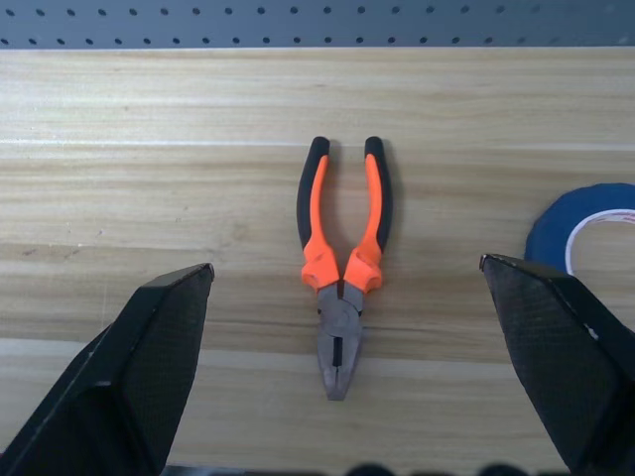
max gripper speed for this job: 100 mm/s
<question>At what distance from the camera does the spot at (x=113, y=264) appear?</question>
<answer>0.227 m</answer>
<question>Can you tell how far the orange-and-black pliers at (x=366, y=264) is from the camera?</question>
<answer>0.200 m</answer>
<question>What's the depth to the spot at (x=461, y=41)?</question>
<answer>0.294 m</answer>
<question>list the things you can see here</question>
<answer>pliers, blue tape roll, wooden surface, perforated grey strip, gripper fingers</answer>
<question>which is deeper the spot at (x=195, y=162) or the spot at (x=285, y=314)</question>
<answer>the spot at (x=195, y=162)</answer>
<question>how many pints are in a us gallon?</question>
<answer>8 pints</answer>
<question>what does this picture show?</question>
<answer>a pair of pliers lies on a wooden surface between two dark gripper fingers, with a roll of blue tape off to the right.</answer>
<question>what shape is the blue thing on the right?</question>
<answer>it's round like a ring, with a hole in the middle.</answer>
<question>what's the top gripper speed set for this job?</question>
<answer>the max gripper speed is 100 mm/s.</answer>
